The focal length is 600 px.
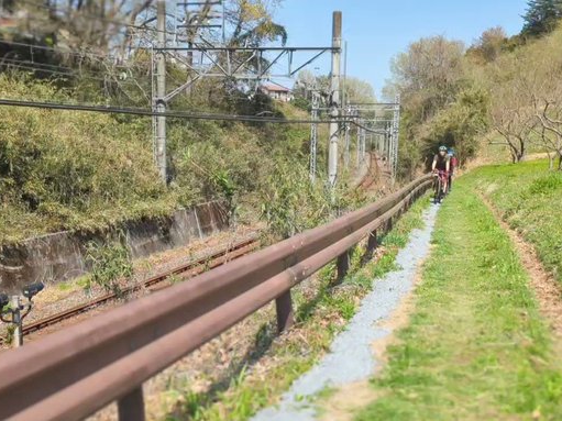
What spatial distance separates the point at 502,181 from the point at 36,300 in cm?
1860

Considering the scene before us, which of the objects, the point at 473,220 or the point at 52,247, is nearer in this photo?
the point at 473,220

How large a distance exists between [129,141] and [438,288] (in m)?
19.5

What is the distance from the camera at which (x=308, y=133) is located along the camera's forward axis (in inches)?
2069

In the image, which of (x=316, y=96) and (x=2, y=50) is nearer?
(x=2, y=50)

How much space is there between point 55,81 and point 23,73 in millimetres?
1185

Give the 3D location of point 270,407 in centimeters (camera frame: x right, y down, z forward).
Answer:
(-6, 110, 338)

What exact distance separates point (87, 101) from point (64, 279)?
737cm

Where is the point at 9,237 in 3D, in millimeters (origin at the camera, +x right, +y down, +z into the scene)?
(-6550, 663, 14689)

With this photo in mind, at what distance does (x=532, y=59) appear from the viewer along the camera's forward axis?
230 feet

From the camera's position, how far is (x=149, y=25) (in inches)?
293

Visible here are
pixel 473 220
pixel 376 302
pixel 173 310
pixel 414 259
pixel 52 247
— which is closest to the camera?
pixel 173 310

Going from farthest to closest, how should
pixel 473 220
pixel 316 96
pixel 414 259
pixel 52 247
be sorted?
1. pixel 316 96
2. pixel 52 247
3. pixel 473 220
4. pixel 414 259

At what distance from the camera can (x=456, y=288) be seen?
6.18 metres

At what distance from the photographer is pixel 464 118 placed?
61.1 m

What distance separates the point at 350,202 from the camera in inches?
594

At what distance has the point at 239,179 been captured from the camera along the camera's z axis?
98.3 feet

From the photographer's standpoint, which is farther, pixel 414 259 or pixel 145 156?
pixel 145 156

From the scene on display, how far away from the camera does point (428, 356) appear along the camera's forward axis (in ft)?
13.0

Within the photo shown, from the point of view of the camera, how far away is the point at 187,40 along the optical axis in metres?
18.8

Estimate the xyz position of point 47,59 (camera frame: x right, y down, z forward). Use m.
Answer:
(-2.25, -1.45, 5.86)

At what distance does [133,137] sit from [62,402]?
23.1 m

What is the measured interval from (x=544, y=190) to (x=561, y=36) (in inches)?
2646
